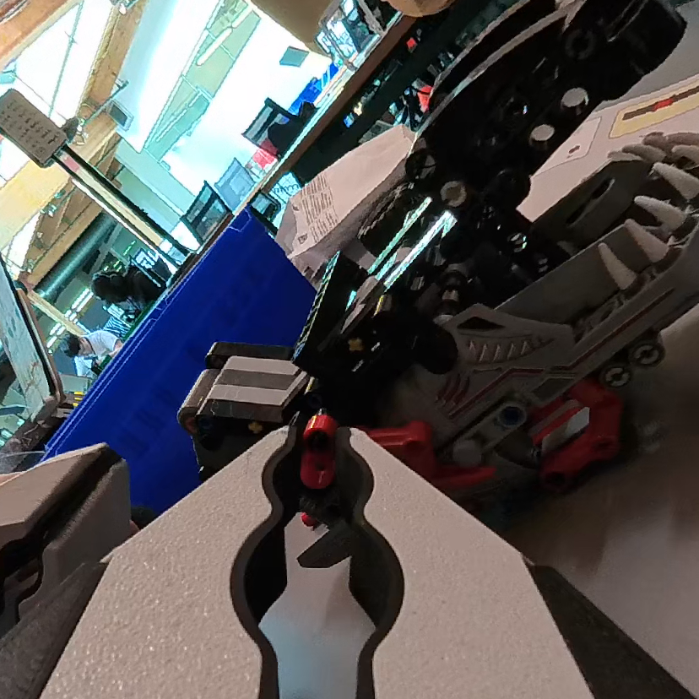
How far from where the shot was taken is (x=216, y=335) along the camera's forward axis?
56.3cm

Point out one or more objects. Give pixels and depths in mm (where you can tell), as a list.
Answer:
- blue bin (208, 333)
- small red lego pin (317, 461)
- part-built lego model (515, 333): 164 mm

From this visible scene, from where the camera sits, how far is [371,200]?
2.061 feet

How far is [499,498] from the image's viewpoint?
7.77 inches

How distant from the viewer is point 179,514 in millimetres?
100

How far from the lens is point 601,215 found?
18.6cm

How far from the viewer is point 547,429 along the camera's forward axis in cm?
19.6

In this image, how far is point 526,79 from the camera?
146 mm
